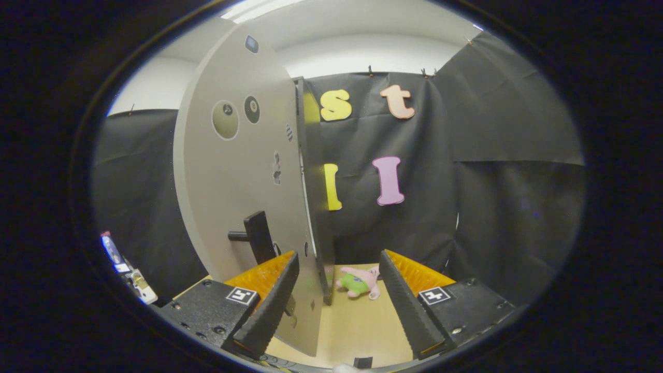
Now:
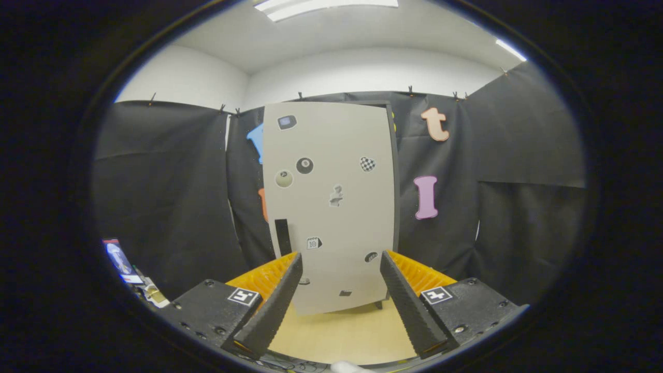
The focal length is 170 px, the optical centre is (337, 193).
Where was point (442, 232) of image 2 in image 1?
[414, 221]
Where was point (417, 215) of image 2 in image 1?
[379, 201]
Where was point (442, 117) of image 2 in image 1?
[406, 94]
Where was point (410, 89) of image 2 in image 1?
[369, 69]
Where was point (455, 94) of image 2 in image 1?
[423, 71]
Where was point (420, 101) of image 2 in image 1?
[381, 80]
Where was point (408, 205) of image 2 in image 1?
[369, 190]
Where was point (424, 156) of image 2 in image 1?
[386, 135]
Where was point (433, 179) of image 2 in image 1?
[395, 160]
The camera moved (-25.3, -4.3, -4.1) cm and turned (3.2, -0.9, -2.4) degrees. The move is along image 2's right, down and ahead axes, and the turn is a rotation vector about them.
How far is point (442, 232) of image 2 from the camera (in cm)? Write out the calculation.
In image 1: (414, 221)
Lens distortion: too large to triangulate
Estimated depth ≈ 99.5 cm
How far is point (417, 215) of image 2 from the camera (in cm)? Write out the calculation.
In image 1: (379, 201)
Lens distortion: too large to triangulate
Estimated depth ≈ 99.6 cm
